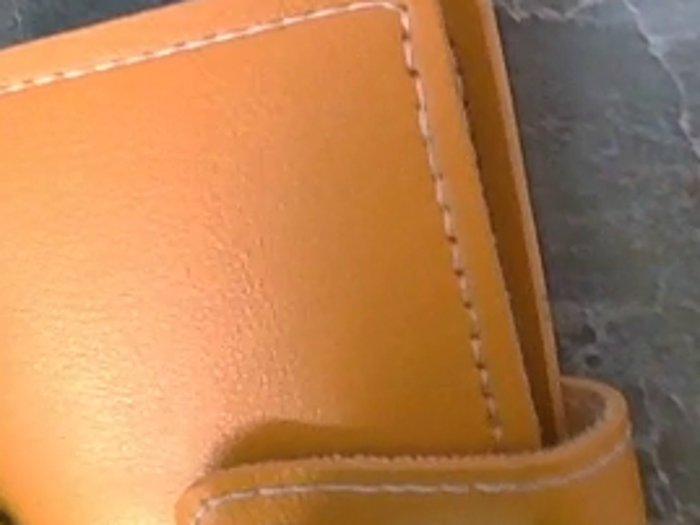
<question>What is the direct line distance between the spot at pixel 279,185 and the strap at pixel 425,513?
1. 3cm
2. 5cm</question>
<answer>1. 3cm</answer>
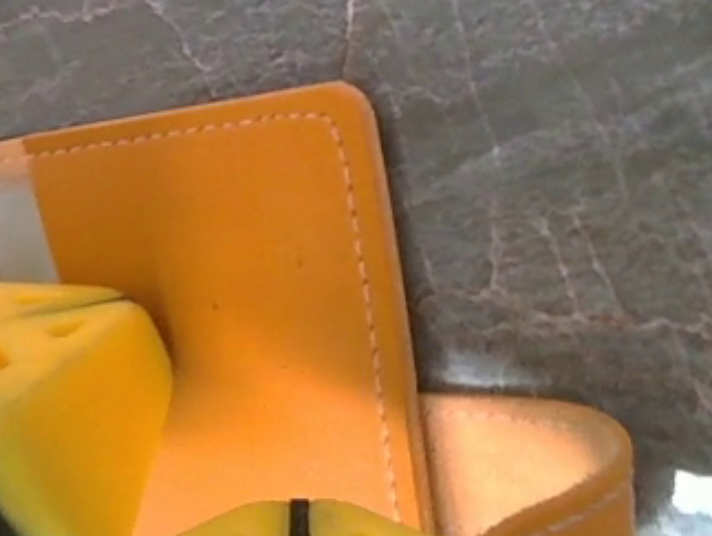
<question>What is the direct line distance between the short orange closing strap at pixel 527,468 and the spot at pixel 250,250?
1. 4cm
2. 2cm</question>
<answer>1. 4cm</answer>
